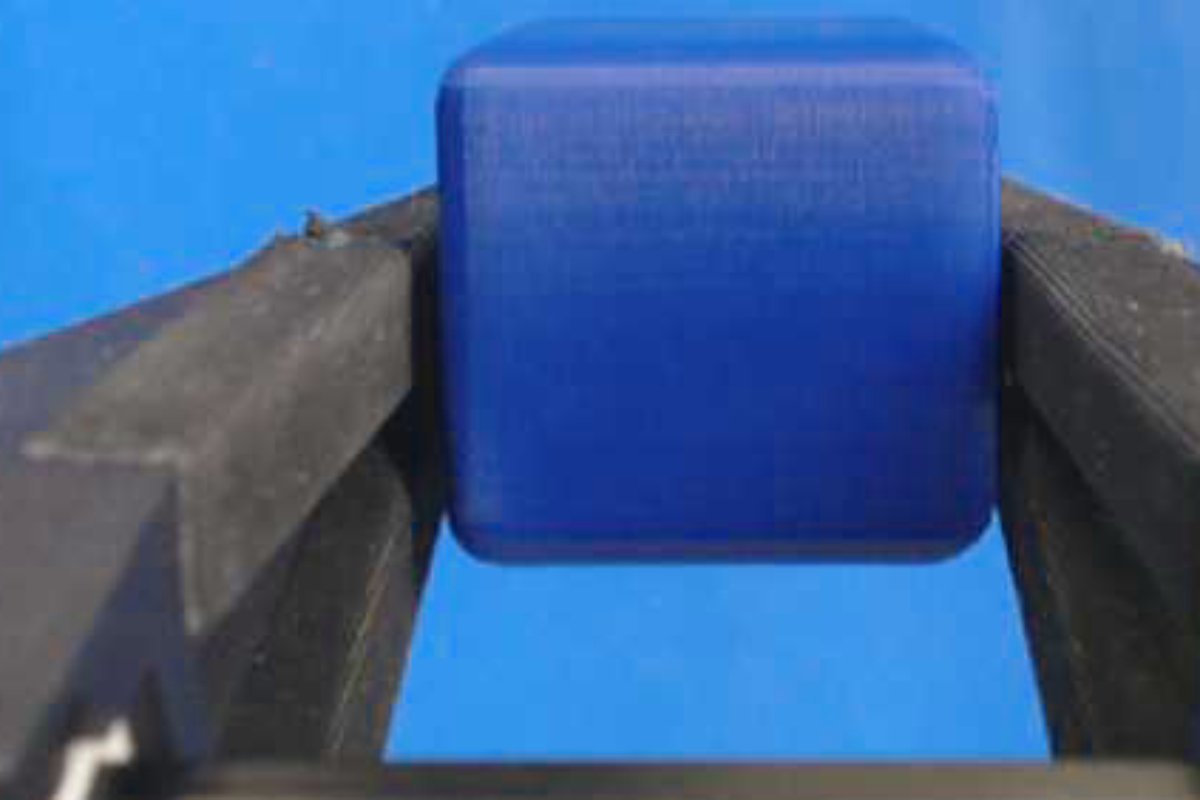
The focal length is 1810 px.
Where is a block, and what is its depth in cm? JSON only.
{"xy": [719, 231], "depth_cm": 13.3}
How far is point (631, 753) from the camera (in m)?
0.34
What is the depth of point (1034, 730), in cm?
34.5
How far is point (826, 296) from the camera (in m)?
0.13
